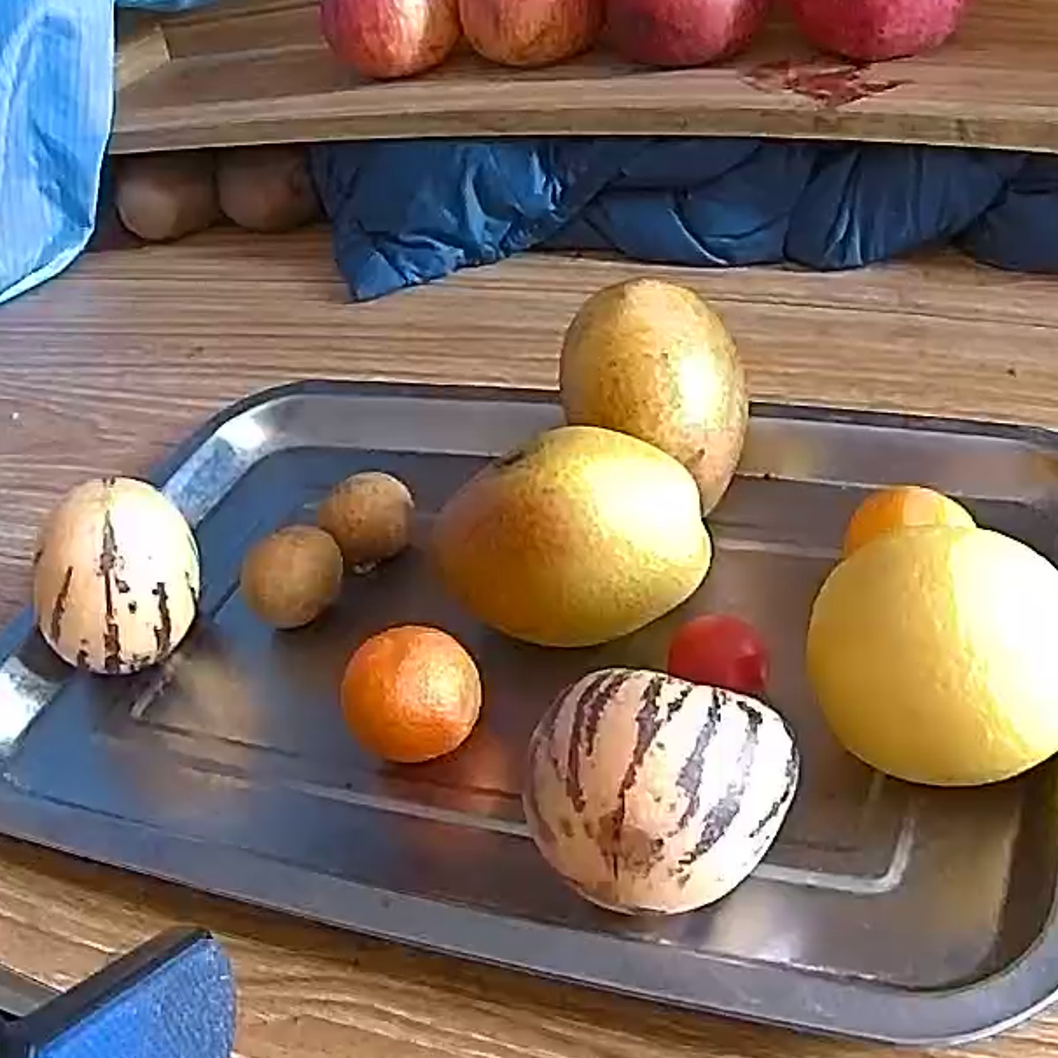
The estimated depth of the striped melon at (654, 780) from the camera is 23.9 centimetres.
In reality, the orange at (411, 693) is 3.4 centimetres wide.
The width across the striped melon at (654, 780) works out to 4.9 centimetres.
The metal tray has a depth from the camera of 26.0 centimetres.
